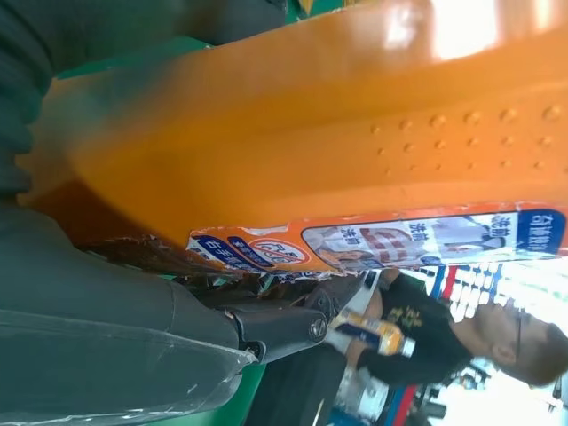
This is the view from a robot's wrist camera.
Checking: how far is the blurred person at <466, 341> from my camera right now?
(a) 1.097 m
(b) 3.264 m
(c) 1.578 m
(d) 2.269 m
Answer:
(a)
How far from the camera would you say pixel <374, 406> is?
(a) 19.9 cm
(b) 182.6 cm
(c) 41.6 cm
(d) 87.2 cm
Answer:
(d)
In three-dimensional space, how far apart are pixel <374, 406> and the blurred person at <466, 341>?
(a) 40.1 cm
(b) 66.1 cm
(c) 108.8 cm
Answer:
(a)
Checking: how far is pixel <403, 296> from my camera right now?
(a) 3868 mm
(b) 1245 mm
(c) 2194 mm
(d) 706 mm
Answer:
(b)
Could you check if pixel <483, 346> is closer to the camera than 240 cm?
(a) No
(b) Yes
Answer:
(b)
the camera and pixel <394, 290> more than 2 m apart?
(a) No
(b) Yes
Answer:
(a)
